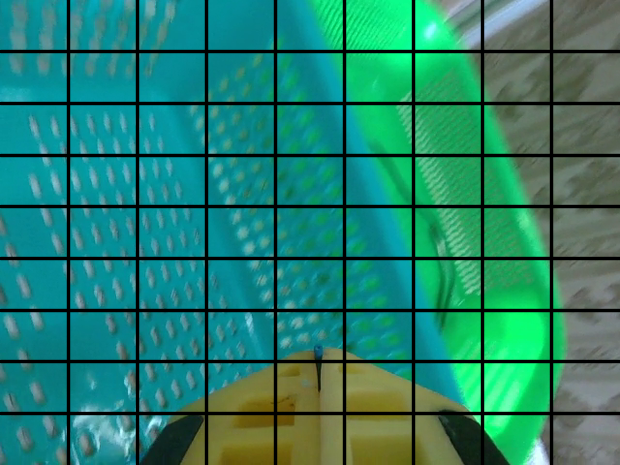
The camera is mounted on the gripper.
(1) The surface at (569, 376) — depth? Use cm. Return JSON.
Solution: {"answer_cm": 51.4}
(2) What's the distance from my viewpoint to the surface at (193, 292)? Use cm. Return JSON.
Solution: {"answer_cm": 21.9}
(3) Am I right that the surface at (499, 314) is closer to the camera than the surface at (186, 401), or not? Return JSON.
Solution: {"answer": false}
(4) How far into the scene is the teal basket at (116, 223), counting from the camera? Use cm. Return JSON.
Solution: {"answer_cm": 20.0}
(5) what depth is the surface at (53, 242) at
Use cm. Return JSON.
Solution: {"answer_cm": 17.8}
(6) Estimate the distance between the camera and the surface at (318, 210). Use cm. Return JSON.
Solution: {"answer_cm": 21.0}
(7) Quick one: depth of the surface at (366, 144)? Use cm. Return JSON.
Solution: {"answer_cm": 19.7}
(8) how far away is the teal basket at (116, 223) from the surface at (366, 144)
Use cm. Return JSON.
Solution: {"answer_cm": 13.9}
